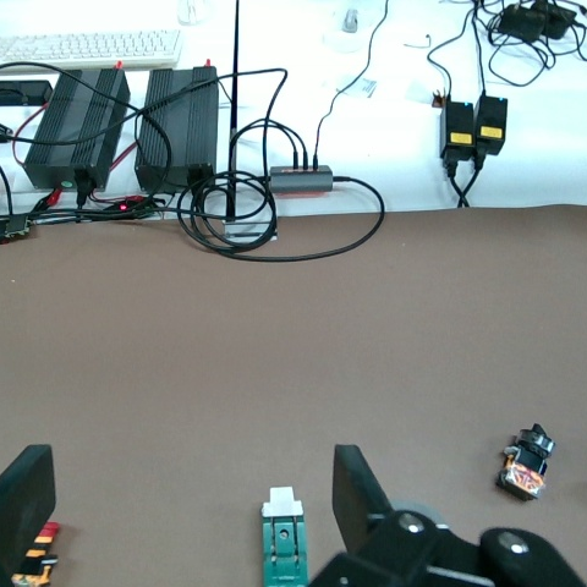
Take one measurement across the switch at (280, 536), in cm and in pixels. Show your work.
Real size ≈ 4.2 cm
Edge pixels: (262, 537), (306, 536)
Size in pixels = √((306 - 262)² + (537 - 536)²) = 44 px
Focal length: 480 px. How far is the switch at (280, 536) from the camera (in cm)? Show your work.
Depth = focal length × real size / size in pixels = 480 × 4.2 / 44 = 45.8 cm
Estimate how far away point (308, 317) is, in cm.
62.1
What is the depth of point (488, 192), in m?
0.71
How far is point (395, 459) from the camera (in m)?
0.52
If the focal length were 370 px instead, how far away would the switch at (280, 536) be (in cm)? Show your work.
Depth = focal length × real size / size in pixels = 370 × 4.2 / 44 = 35.3 cm
